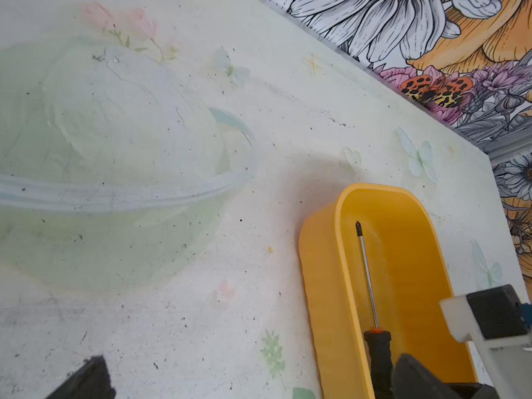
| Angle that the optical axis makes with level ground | 50 degrees |
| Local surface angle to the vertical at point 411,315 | 3 degrees |
